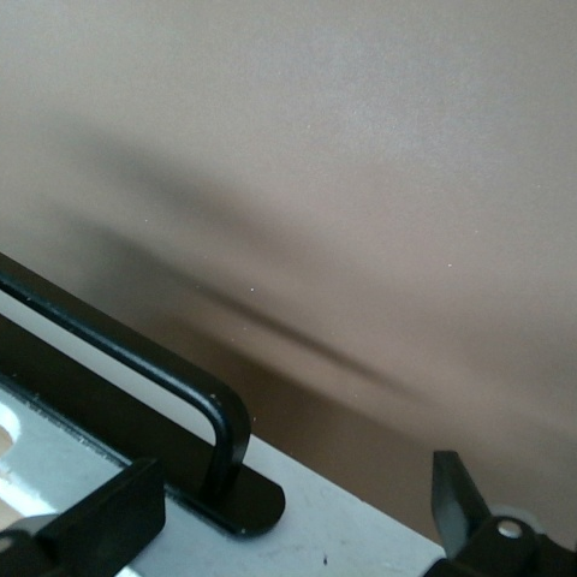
<question>In the end effector's frame, what displacement reaches the handle located at [101, 343]?
a: left by 6.3 cm, then up by 4.4 cm, then back by 0.9 cm b: left by 6.3 cm, then down by 4.4 cm, then back by 0.9 cm c: right by 6.3 cm, then down by 4.4 cm, then back by 0.9 cm d: right by 6.3 cm, then up by 4.4 cm, then back by 0.9 cm</question>
<answer>a</answer>
